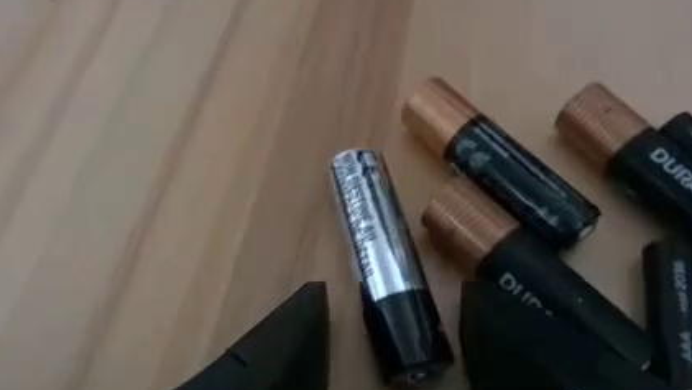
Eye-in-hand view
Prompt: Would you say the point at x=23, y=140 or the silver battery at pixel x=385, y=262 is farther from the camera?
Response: The point at x=23, y=140

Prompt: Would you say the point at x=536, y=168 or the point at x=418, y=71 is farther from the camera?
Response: The point at x=418, y=71

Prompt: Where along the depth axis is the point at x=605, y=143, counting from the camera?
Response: Around 0.116 m

